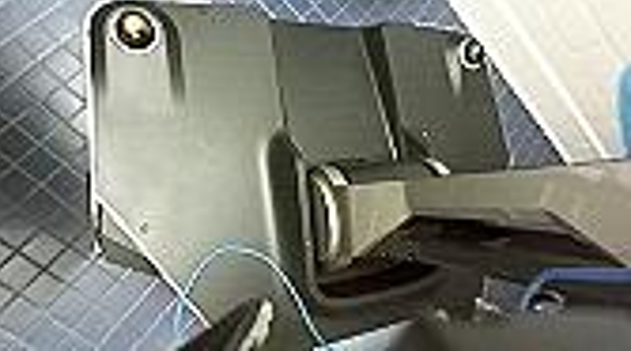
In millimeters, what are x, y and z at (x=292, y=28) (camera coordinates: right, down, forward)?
(-36, -233, 539)

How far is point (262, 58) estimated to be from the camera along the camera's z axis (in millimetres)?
461

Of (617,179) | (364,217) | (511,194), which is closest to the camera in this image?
(617,179)

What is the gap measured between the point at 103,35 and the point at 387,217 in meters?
0.374

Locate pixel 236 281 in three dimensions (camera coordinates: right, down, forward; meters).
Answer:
(-0.091, 0.122, 0.384)

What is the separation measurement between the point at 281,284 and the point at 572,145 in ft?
2.983

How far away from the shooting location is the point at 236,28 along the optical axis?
453 mm

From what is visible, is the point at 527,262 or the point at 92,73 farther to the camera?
the point at 92,73

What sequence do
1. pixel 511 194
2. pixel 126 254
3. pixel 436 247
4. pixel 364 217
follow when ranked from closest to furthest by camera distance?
pixel 511 194 < pixel 436 247 < pixel 364 217 < pixel 126 254

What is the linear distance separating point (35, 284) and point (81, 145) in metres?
0.256

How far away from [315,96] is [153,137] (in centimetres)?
24.3

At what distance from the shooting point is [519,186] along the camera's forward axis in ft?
0.650

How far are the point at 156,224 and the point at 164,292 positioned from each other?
0.353 m

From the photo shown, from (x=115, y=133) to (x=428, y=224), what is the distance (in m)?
0.344

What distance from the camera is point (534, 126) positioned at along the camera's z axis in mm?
960

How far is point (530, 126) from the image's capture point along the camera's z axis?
963mm

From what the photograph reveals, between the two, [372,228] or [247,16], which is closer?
[372,228]

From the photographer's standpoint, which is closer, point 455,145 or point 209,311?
point 209,311

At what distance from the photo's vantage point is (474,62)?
0.607m

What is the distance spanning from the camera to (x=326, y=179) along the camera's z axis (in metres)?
0.381

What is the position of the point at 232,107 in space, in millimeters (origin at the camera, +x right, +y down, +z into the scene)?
(-106, -86, 431)

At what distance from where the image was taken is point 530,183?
19.2 cm

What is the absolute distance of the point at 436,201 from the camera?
256mm
